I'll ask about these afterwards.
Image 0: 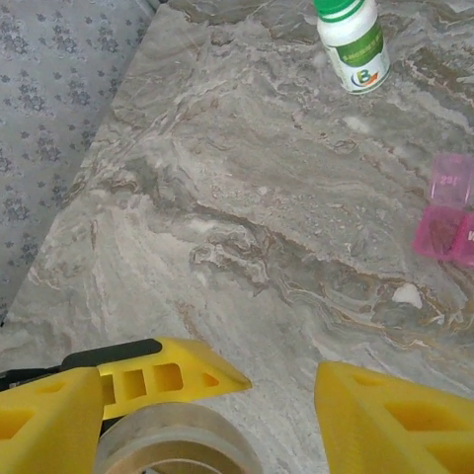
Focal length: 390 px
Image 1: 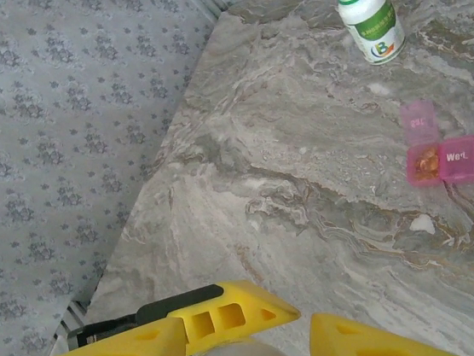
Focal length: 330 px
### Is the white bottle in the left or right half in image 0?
right

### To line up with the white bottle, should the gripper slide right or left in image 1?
right

